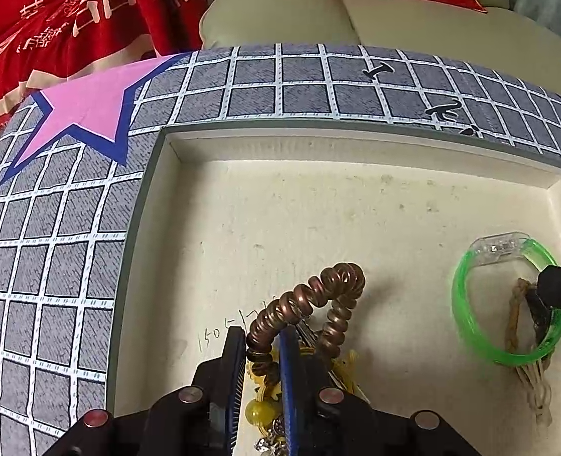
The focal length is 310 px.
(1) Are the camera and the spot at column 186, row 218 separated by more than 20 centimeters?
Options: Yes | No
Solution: No
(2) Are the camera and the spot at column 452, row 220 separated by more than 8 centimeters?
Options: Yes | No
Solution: Yes
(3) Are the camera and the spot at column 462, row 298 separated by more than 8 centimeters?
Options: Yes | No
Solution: Yes
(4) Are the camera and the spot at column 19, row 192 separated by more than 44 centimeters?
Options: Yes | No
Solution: No
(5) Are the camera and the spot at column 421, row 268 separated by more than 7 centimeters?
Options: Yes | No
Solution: Yes
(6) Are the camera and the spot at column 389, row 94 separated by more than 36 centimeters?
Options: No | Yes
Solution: No
